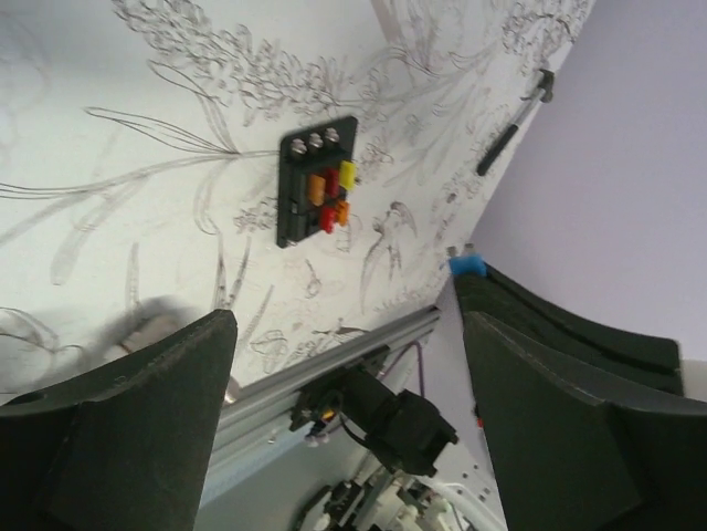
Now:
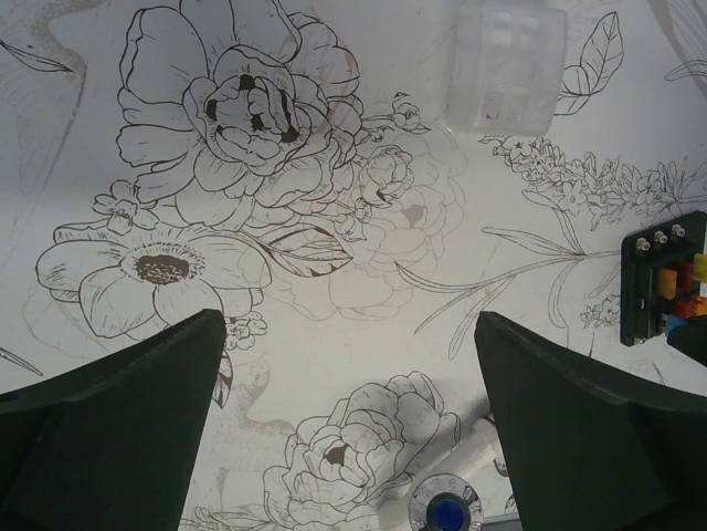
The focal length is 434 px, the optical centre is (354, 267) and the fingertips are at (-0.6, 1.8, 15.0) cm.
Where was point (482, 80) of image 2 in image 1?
out of view
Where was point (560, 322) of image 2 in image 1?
[211, 228]
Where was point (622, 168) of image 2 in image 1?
[281, 55]
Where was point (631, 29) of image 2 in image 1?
out of view
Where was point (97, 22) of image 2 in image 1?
out of view
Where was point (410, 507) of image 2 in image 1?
out of view
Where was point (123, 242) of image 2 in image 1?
out of view
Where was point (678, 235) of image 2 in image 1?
[332, 139]
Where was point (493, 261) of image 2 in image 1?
[111, 156]
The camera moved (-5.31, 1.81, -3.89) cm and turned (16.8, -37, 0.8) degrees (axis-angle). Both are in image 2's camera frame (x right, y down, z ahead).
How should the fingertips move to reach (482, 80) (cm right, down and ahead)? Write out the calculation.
Match in image 1: out of view, so can't triangulate
Estimated depth ≈ 22.3 cm
Right of the camera = (x - centre x) · depth / focal length = (482 - 354) · 22.3 / 434 = 6.6 cm
Down from the camera = (y - centre y) · depth / focal length = (80 - 267) · 22.3 / 434 = -9.6 cm
Offset = (right, down, depth) - fingertips = (6.6, -9.6, 22.3) - (-0.6, 1.8, 15.0) = (7.2, -11.4, 7.3) cm
If I closed now, would that point be between the fingertips? no
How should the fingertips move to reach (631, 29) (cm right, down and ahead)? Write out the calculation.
Match in image 1: out of view, so can't triangulate
Estimated depth ≈ 24.1 cm
Right of the camera ≈ 15.6 cm
Down from the camera ≈ -13.4 cm
Offset = (right, down, depth) - fingertips = (15.6, -13.4, 24.1) - (-0.6, 1.8, 15.0) = (16.2, -15.2, 9.1) cm
If I closed now, would that point be between the fingertips? no
